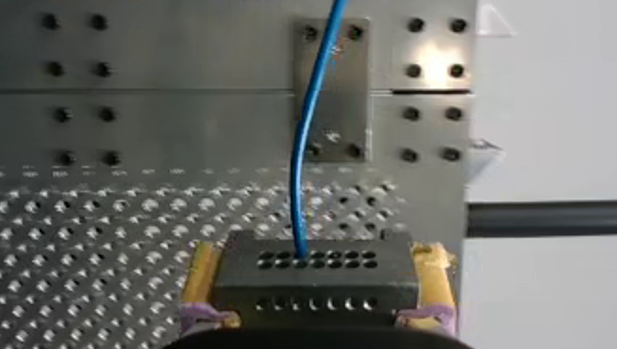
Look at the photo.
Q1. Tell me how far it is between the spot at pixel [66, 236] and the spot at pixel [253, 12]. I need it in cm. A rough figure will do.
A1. Approximately 21 centimetres.

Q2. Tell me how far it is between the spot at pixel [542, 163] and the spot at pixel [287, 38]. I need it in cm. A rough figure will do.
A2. Approximately 23 centimetres.

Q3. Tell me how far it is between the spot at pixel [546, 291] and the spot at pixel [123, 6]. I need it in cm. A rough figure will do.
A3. Approximately 39 centimetres.

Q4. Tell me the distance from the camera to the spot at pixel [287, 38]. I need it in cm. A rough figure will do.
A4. The spot at pixel [287, 38] sits about 39 centimetres away.

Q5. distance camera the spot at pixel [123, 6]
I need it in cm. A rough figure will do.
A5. Somewhere near 38 centimetres.

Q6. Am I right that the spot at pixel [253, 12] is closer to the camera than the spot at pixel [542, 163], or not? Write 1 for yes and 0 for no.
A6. 1

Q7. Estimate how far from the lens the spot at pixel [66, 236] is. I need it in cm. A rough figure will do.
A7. The camera is 41 centimetres from the spot at pixel [66, 236].

